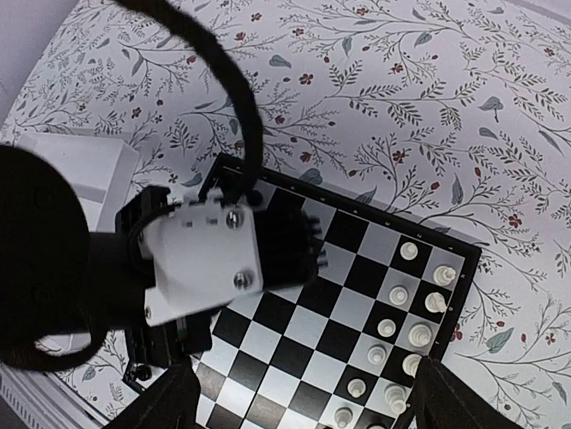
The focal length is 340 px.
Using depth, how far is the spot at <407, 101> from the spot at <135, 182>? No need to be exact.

~334 mm.

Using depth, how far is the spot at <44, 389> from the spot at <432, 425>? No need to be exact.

~515 mm.

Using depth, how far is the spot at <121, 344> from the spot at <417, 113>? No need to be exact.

~424 mm.

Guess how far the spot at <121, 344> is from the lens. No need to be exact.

~350 mm.

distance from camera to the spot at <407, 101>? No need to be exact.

~343 mm.

